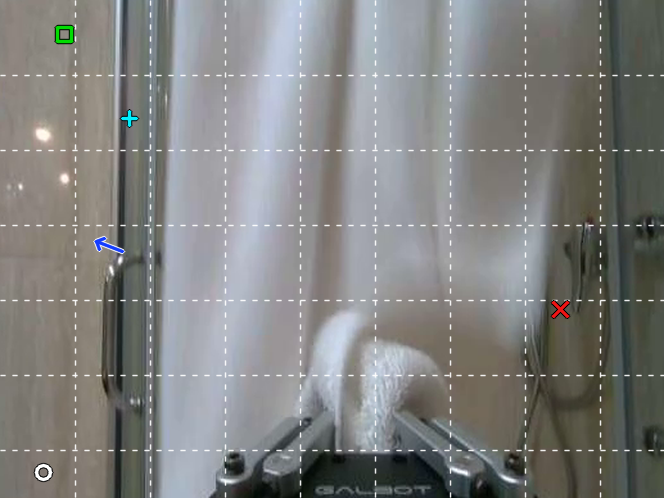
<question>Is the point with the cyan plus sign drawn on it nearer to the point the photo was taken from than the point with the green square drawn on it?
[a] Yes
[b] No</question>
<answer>a</answer>
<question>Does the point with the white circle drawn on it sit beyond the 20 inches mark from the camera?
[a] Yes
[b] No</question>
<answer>a</answer>
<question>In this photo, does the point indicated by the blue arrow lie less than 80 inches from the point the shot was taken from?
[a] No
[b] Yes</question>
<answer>b</answer>
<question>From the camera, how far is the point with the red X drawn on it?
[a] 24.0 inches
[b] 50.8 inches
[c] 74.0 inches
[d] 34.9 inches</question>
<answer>d</answer>
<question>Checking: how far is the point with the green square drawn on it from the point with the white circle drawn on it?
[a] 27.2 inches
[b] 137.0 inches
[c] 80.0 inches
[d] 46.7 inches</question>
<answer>a</answer>
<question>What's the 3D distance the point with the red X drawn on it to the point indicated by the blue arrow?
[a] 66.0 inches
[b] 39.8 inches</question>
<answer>b</answer>
